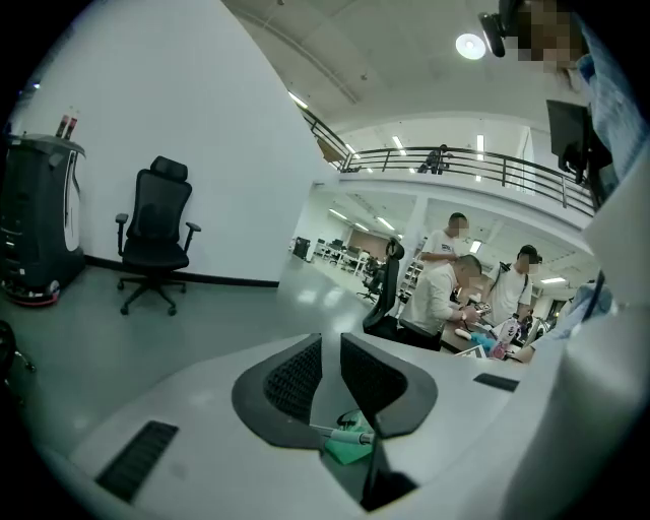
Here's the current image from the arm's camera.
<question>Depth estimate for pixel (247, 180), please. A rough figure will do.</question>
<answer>Close to 1.5 meters.</answer>
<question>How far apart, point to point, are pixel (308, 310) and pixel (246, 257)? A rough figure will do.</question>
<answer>The distance is about 1.1 meters.</answer>
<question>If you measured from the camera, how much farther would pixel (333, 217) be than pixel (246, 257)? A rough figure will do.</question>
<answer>By about 4.1 meters.</answer>
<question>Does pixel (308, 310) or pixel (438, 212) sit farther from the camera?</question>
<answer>Pixel (438, 212), I'd say.</answer>
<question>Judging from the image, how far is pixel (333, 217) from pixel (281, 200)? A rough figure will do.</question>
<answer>~4.3 meters</answer>
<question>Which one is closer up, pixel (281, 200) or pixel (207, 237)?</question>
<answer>Pixel (207, 237) is in front.</answer>
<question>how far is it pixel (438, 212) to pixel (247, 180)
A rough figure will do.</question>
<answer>About 3.4 meters.</answer>
